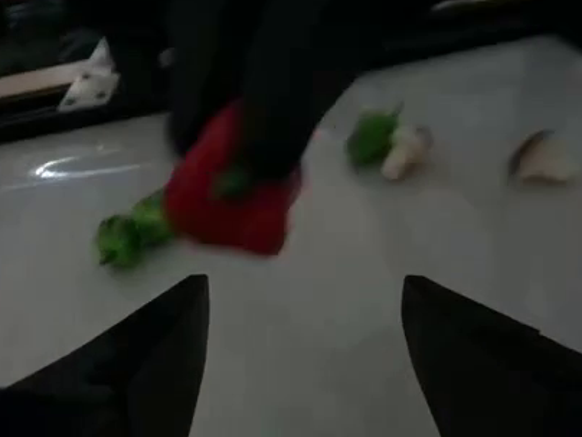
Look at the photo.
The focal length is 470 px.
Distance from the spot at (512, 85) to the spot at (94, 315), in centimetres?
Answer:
32.5 cm
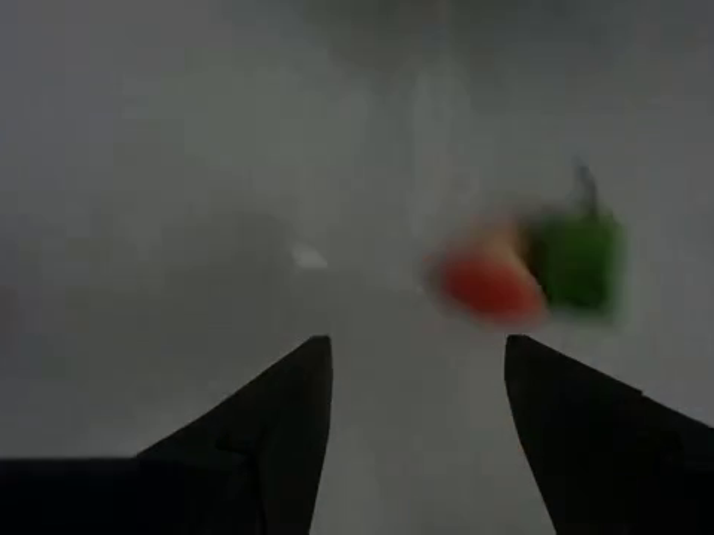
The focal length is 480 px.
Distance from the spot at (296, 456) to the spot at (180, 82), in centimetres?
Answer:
12.0 cm
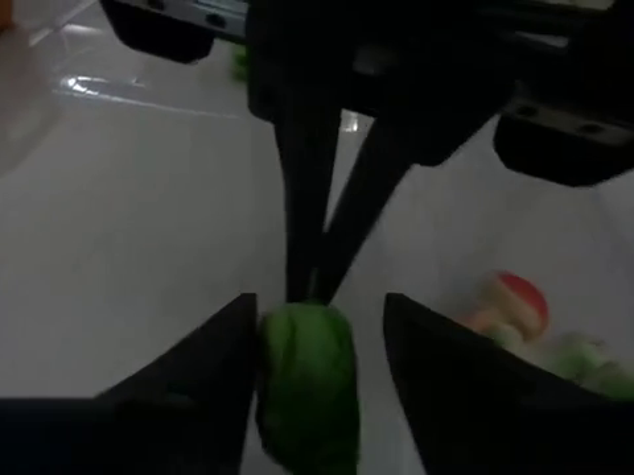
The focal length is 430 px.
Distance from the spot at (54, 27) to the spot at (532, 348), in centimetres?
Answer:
39.4 cm
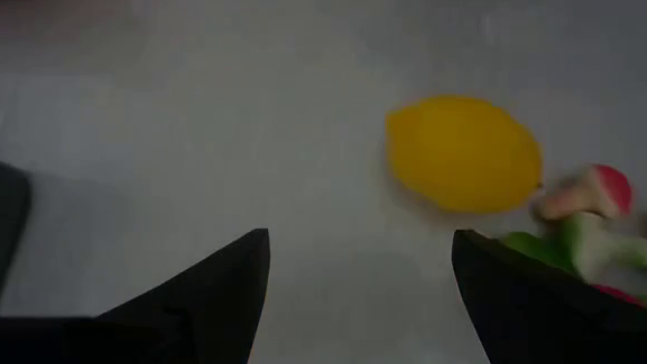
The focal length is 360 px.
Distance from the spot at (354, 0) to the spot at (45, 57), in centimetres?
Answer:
21.0 cm
